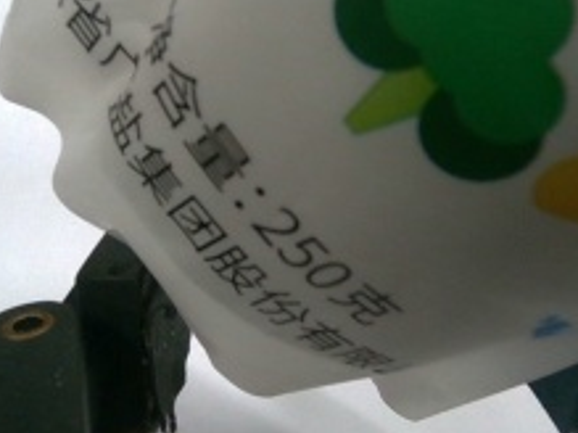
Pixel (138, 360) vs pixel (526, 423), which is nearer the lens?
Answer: pixel (138, 360)
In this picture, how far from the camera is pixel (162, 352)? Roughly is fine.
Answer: 80 millimetres
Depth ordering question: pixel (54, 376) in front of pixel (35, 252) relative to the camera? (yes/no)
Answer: yes
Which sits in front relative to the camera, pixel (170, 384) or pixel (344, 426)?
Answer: pixel (170, 384)
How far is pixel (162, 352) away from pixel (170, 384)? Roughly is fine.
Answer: 6 millimetres
